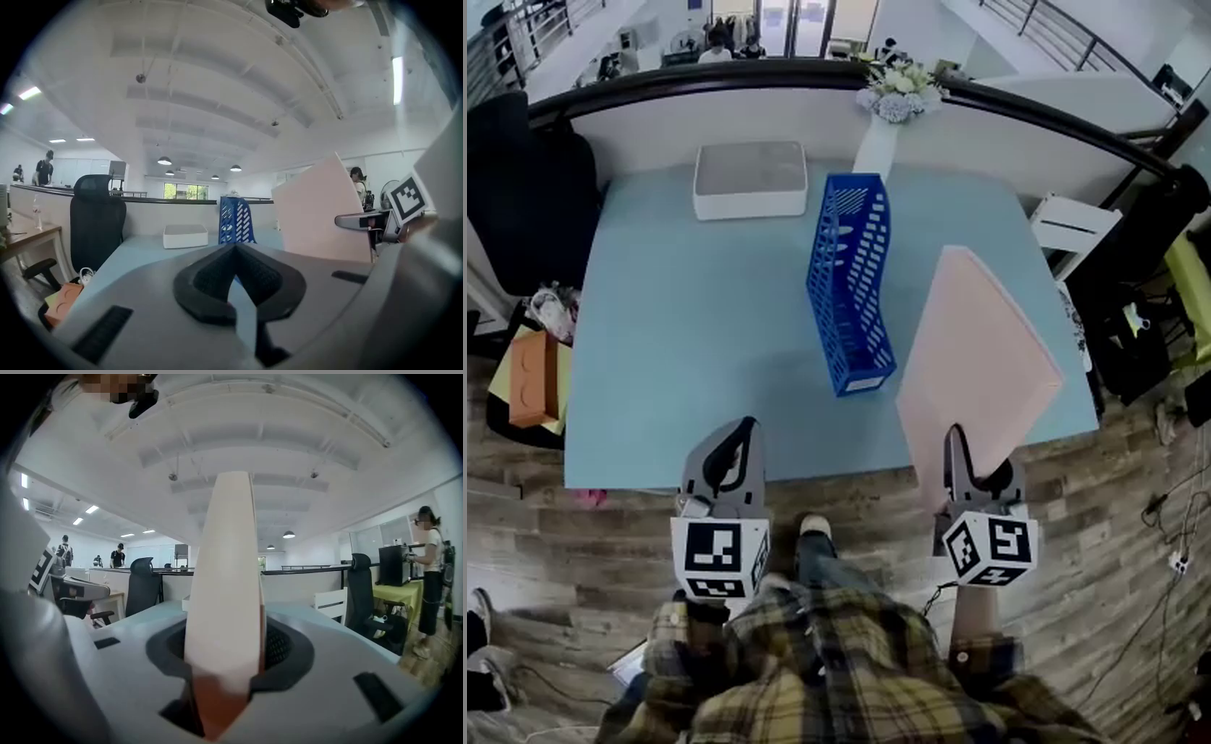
Is the spot at pixel (x=260, y=99) nearer to the point the photo was taken from than the spot at pixel (x=208, y=134)? Write 1 for yes and 0 for no.

1

From where the camera sits, does the spot at pixel (x=160, y=186) lie nearer than the spot at pixel (x=187, y=139)? Write 1 for yes and 0 for no.

0

Can you tell how far the spot at pixel (x=159, y=177) is from the camera? Answer in m. Number only.

5.39

How far off is the spot at pixel (x=169, y=117) from whoever took this picture? Answer in m. Number only.

3.14

How far apart, point to point, are the spot at pixel (x=149, y=193) and the spot at pixel (x=208, y=134)? Answer in m. Number only.

4.57

What's the depth of the spot at pixel (x=149, y=193) in this frame? Answer in m. Number only.

5.23

